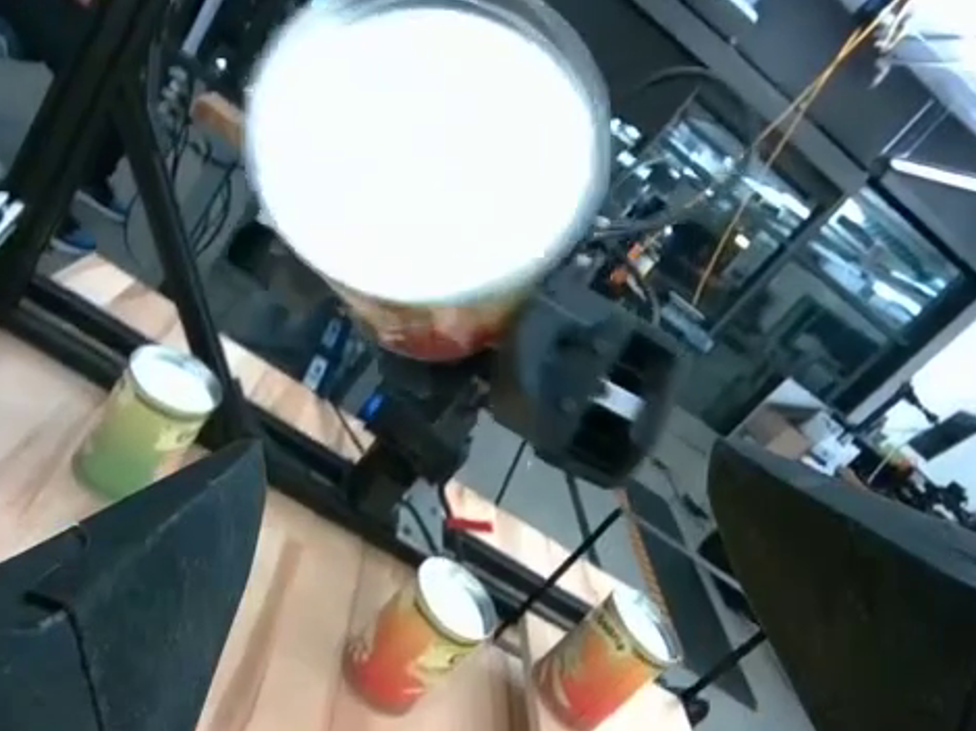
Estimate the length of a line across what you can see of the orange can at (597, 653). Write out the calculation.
True size: about 6.2 cm
Edge pixels: (577, 628), (630, 694)
Size in pixels = sqrt((630 - 577)^2 + (694 - 628)^2) = 85 px
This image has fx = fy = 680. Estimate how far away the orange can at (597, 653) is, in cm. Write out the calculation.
Depth = focal length * true size / size in pixels = 680 * 6.2 / 85 = 49.6 cm
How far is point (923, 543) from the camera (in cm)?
7.1
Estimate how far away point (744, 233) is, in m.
4.143
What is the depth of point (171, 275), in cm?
51.7
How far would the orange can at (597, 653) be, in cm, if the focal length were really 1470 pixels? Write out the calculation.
Depth = focal length * true size / size in pixels = 1470 * 6.2 / 85 = 107.2 cm
